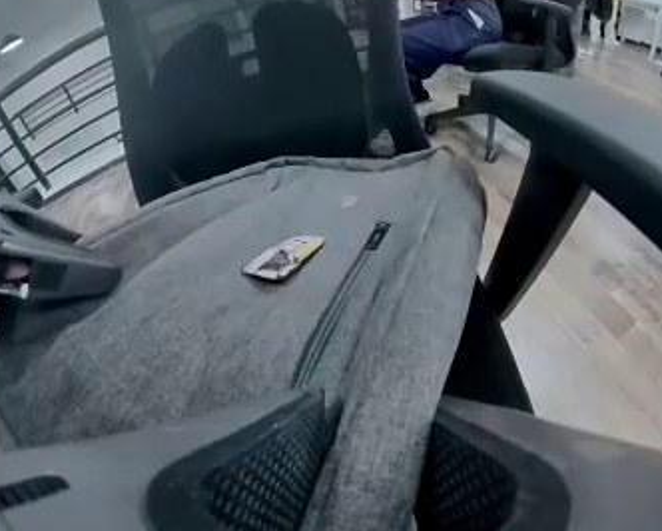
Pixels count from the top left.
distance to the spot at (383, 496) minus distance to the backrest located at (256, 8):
-9.5 inches
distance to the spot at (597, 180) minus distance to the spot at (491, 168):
-41.2 inches
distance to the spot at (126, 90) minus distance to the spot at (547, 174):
8.7 inches
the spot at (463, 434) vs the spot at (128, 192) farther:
the spot at (128, 192)
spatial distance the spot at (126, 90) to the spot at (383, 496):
22.1 inches
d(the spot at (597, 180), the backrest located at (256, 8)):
17.6 inches
